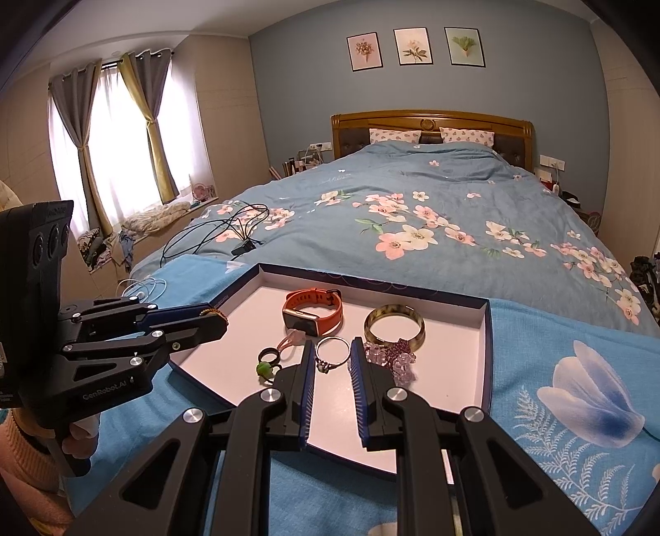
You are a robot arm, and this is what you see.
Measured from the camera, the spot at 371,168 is 1.29m away.
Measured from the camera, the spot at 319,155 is 2.34m away.
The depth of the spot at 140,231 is 1.64m.
